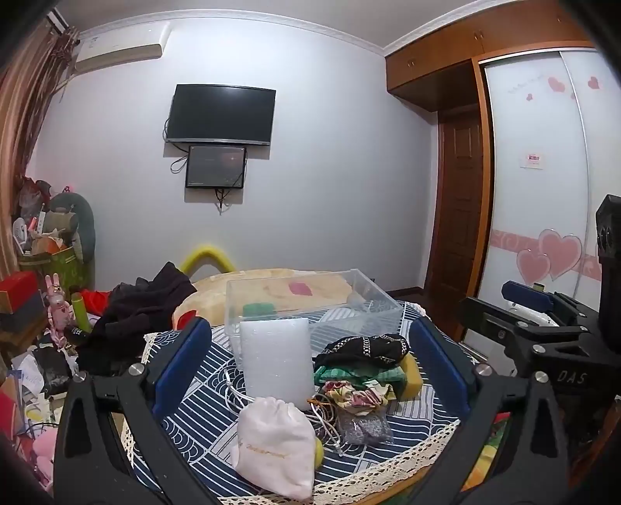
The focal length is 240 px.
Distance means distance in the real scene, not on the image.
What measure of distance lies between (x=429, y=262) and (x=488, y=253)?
3.766 feet

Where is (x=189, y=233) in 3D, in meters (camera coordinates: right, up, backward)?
(-0.820, 0.122, -1.462)

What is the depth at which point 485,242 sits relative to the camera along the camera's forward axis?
1.114 m

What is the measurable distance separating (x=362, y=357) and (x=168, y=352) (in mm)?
212

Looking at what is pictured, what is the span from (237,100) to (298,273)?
1209mm

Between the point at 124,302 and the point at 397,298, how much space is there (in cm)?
226.5

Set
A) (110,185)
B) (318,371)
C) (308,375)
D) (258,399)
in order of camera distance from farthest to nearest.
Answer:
(110,185) > (318,371) > (308,375) > (258,399)

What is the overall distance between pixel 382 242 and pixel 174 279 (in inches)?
68.15

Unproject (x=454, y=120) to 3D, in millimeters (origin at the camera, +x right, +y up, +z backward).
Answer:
(1398, 1278, -1762)

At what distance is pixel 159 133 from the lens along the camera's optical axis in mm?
1218

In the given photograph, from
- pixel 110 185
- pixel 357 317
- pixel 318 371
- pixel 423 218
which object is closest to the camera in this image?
pixel 318 371

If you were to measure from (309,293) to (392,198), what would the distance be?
1812mm

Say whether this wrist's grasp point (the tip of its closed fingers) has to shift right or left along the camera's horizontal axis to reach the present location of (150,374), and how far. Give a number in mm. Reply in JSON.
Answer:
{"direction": "left", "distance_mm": 56}

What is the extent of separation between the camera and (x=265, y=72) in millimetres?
1371

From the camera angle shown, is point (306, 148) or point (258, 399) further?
point (306, 148)

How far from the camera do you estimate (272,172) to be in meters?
1.585

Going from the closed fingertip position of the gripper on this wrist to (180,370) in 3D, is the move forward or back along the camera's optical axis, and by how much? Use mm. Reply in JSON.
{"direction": "back", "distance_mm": 56}

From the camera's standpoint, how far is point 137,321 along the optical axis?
1.956 ft

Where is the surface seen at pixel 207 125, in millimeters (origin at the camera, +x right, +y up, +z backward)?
(-668, 815, -1286)

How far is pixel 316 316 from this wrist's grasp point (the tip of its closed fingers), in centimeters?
31.8

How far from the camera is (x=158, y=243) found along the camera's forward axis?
1388mm

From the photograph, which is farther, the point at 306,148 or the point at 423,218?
the point at 423,218

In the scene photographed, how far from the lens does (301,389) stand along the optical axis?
0.227 metres

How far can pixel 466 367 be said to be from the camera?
0.216 feet

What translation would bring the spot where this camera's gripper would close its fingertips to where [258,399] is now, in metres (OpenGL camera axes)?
(-0.053, -0.114, -0.071)

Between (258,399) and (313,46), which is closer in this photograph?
(258,399)

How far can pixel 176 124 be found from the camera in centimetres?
120.5
